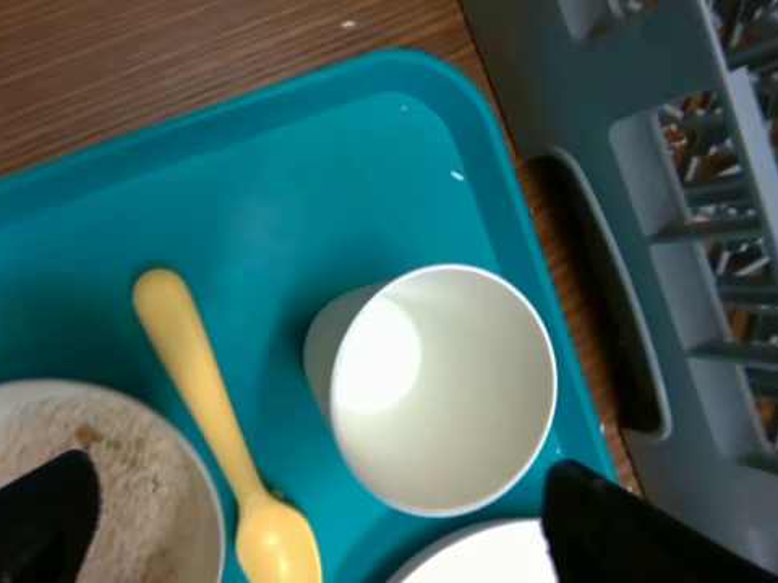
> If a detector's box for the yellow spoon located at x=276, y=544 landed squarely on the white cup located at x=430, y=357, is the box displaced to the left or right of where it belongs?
right
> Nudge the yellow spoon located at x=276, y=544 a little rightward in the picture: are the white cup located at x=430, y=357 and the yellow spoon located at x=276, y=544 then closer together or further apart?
closer together
